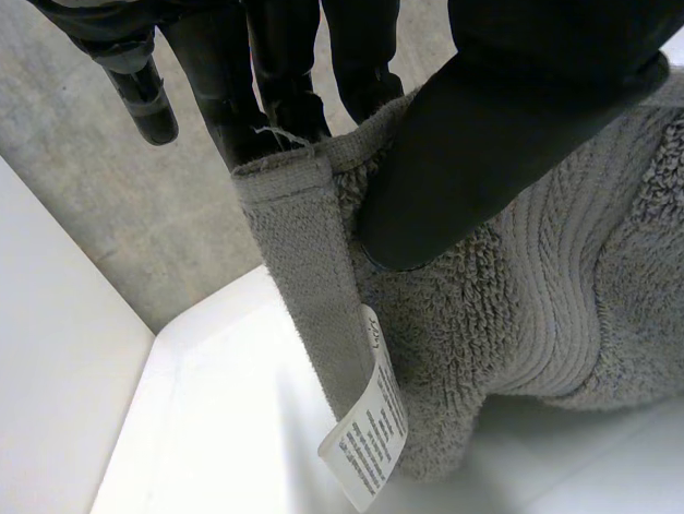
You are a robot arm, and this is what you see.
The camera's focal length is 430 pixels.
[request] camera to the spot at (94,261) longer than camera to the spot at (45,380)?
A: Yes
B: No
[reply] A
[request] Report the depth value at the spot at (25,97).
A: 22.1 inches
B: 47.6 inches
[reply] A
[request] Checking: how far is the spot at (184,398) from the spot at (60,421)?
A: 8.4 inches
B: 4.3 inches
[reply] B
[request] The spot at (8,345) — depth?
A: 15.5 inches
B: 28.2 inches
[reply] A
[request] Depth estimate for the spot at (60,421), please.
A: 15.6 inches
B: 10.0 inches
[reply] A
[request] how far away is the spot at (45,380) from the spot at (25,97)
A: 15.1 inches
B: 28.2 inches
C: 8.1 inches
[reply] A
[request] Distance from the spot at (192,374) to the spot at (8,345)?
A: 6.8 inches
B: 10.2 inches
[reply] A
